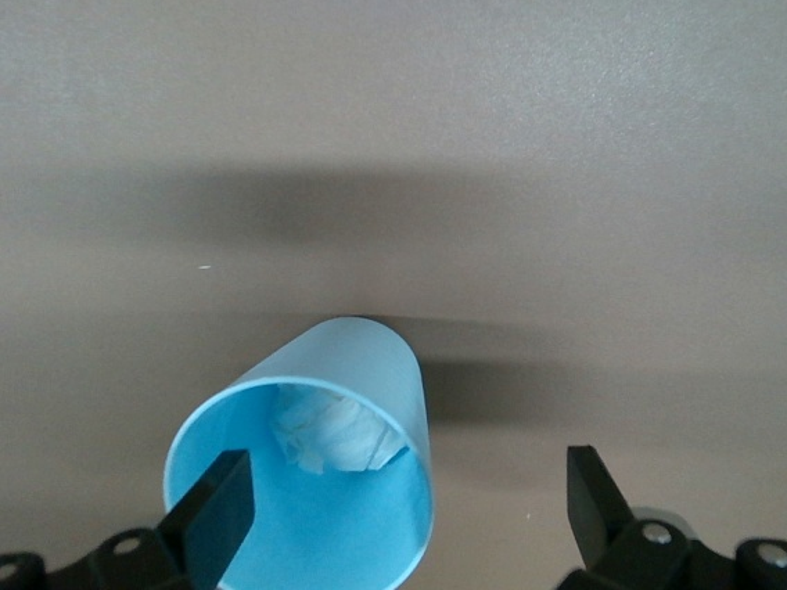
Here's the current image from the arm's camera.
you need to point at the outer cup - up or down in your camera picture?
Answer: down
